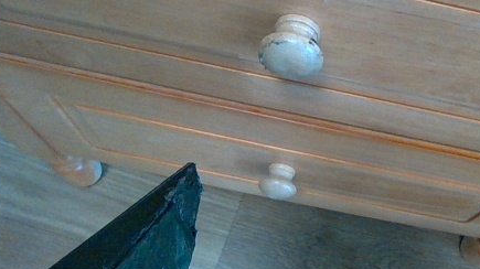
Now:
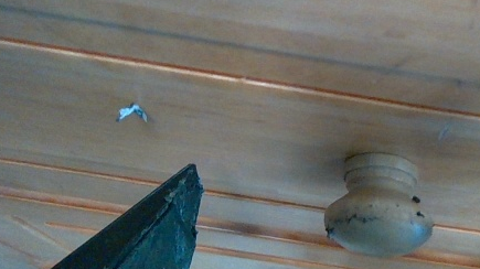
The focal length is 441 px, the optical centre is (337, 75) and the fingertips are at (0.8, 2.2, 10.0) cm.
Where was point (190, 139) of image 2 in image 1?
[182, 5]
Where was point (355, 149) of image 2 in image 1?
[280, 11]
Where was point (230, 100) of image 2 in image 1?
out of view
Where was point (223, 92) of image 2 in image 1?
out of view
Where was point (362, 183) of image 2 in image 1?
[282, 29]
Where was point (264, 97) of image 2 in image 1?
out of view
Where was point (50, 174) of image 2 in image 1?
[88, 46]
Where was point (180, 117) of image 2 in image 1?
out of view
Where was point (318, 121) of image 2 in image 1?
out of view
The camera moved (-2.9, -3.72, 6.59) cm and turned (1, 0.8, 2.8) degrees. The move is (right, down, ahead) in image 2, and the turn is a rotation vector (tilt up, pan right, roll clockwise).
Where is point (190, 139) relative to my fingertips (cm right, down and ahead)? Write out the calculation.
Match in image 1: (182, 5)
Lens distortion: small
With the camera's turn undone = (182, 5) rotated by (-1, -0.8, -2.8) degrees = (172, 20)
Shift in y = 20 - 139 = -119 px
Pixels from centre = 20 - 75 = -55 px
Depth = (focal length * move down - pixels from centre * move ahead) / shift = (441 * (-3.72) - (-55) * 6.59) / (-119) = (-1640.52 - (-362.45)) / (-119) = -1278.07 / (-119) = 10.7 cm
Right of the camera = (x - centre x) * depth / focal length = (190 - 337) * 10.7 / 441 = -3.6 cm
Down from the camera = (y - centre y) * depth / focal length = (139 - 75) * 10.7 / 441 = 1.6 cm
From the fingertips = (right, down, depth) - fingertips = (-3.6, 1.6, 10.7) - (0.8, 2.2, 10.0) = (-4.4, -0.6, 0.7) cm
If I closed now, would that point be between the fingertips? maybe
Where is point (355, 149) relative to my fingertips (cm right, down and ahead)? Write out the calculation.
Match in image 1: (280, 11)
Lens distortion: small
With the camera's turn undone = (280, 11) rotated by (-1, -0.8, -2.8) degrees = (271, 22)
Shift in y = 22 - 149 = -127 px
Pixels from centre = 22 - 75 = -53 px
Depth = (focal length * move down - pixels from centre * move ahead) / shift = (441 * (-3.72) - (-53) * 6.59) / (-127) = (-1640.52 - (-349.27)) / (-127) = -1291.25 / (-127) = 10.2 cm
Right of the camera = (x - centre x) * depth / focal length = (355 - 337) * 10.2 / 441 = 0.4 cm
Down from the camera = (y - centre y) * depth / focal length = (149 - 75) * 10.2 / 441 = 1.7 cm
From the fingertips = (right, down, depth) - fingertips = (0.4, 1.7, 10.2) - (0.8, 2.2, 10.0) = (-0.4, -0.5, 0.2) cm
If I closed now, would that point be between the fingertips? yes
